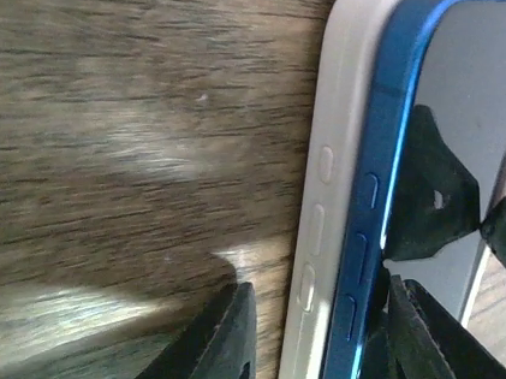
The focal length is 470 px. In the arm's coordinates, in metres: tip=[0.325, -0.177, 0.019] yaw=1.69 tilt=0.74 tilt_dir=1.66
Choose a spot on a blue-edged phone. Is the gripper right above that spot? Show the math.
Blue-edged phone: at (459, 49)
Where the gripper would land: (321, 309)
Error right in the image ≈ 0.028 m
Error up in the image ≈ 0.049 m
Image right, in the arm's axes = (cos(yaw), sin(yaw)) = (cos(1.69), sin(1.69)) = (-0.119, 0.993)
Image up, in the arm's axes = (-sin(yaw), cos(yaw)) = (-0.993, -0.119)
Move = error right × image right + error up × image up = 0.028 × (-0.119, 0.993) + 0.049 × (-0.993, -0.119) = (-0.052, 0.022) m
Goal = tip + move = (0.325, -0.177) + (-0.052, 0.022) = (0.273, -0.155) m
Length of the move = √((-0.052)² + 0.022²) = 0.056 m
Lined up (within 0.02 m)? 0.056 ≥ 0.02, so no
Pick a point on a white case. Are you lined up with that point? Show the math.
White case: at (363, 7)
Where the gripper would land: (321, 309)
Error right in the image ≈ 0.012 m
Error up in the image ≈ 0.057 m
Image right, in the arm's axes = (cos(yaw), sin(yaw)) = (cos(1.69), sin(1.69)) = (-0.119, 0.993)
Image up, in the arm's axes = (-sin(yaw), cos(yaw)) = (-0.993, -0.119)
Move = error right × image right + error up × image up = 0.012 × (-0.119, 0.993) + 0.057 × (-0.993, -0.119) = (-0.058, 0.005) m
Goal = tip + move = (0.325, -0.177) + (-0.058, 0.005) = (0.267, -0.172) m
Length of the move = √((-0.058)² + 0.005²) = 0.058 m
Lined up (within 0.02 m)? 0.058 ≥ 0.02, so no
